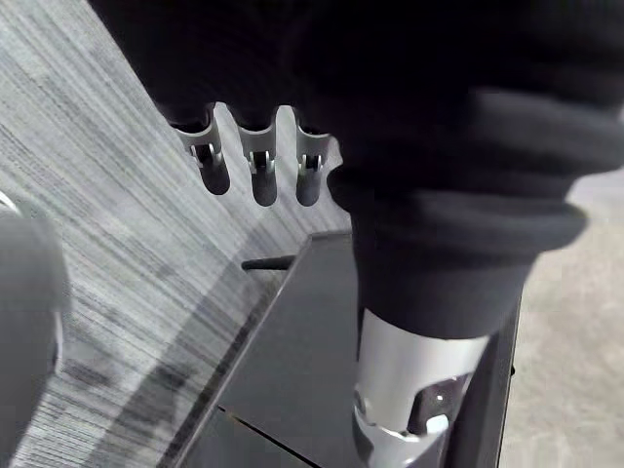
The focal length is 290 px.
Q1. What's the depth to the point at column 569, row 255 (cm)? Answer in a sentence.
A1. Relative to the camera, the point at column 569, row 255 sits at a depth of 45.2 cm.

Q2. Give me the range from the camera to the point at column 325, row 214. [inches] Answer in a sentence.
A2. The range from the camera to the point at column 325, row 214 is 41.0 in.

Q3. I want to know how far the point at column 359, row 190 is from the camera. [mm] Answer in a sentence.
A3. From the viewpoint of this photo, the point at column 359, row 190 is 62 mm away.

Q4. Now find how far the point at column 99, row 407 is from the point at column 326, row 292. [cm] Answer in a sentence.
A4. The point at column 326, row 292 and the point at column 99, row 407 are 50.6 cm apart.

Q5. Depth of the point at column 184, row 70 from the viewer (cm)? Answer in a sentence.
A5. The distance between the lens and the point at column 184, row 70 is 7.1 cm.

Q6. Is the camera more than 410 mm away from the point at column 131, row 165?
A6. Yes.

